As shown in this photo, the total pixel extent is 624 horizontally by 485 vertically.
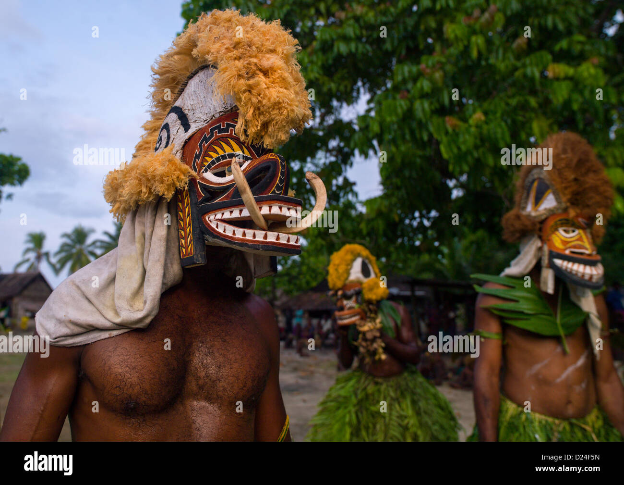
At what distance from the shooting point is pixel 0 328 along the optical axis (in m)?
14.4

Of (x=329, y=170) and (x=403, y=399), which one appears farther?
(x=329, y=170)

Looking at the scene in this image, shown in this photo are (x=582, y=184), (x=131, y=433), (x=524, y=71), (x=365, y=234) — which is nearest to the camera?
(x=131, y=433)

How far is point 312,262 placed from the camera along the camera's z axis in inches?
512

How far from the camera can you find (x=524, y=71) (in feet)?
15.4

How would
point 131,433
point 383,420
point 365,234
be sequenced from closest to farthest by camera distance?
point 131,433
point 383,420
point 365,234

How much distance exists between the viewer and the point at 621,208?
4.02m

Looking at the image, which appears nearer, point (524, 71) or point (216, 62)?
point (216, 62)

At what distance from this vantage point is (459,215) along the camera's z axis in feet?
21.1

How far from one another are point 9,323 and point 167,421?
25.2m

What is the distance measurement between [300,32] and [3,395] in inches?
306

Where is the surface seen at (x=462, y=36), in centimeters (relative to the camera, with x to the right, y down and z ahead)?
(152, -209, 460)

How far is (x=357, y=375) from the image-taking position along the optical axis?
4.23 m

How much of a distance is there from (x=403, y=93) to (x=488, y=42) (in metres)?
1.07

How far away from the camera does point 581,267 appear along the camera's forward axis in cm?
271

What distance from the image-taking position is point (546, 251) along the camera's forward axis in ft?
9.52

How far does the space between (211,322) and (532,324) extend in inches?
85.8

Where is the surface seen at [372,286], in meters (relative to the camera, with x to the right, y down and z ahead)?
(0.54, 0.39, 4.04)

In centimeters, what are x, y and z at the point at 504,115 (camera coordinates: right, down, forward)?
(199, -132, 470)

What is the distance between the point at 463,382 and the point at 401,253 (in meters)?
4.98

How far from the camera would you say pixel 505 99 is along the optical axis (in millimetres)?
4816

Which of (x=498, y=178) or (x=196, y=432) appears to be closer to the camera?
(x=196, y=432)

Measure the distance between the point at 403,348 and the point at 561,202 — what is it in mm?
1790
